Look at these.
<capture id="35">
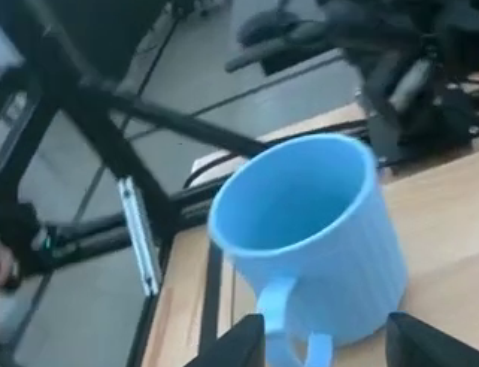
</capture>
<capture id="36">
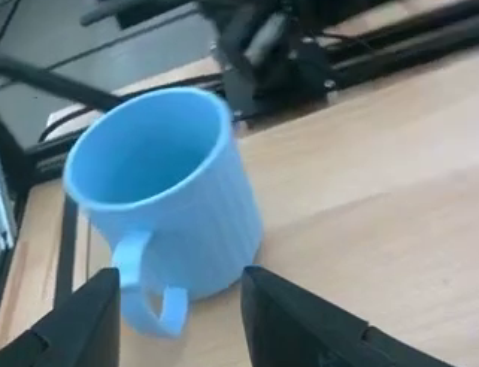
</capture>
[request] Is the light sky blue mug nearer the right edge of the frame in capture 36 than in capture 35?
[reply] No.
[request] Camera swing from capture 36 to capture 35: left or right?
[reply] Left.
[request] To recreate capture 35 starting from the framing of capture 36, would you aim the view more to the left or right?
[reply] Left.
